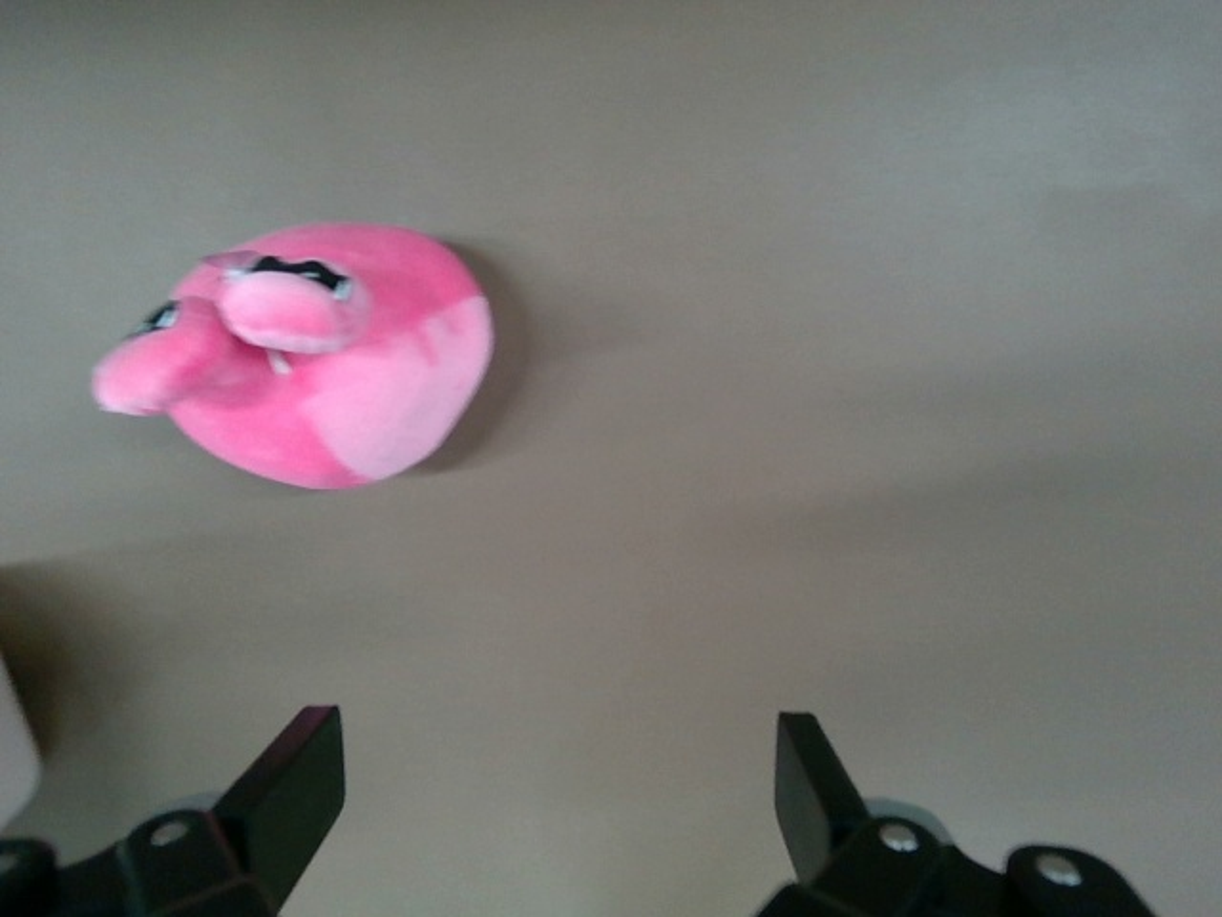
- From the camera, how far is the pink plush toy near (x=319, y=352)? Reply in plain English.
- The z-distance from the camera to the pink plush toy near (x=319, y=352) is 313 mm.
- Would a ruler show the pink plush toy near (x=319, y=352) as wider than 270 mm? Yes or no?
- No
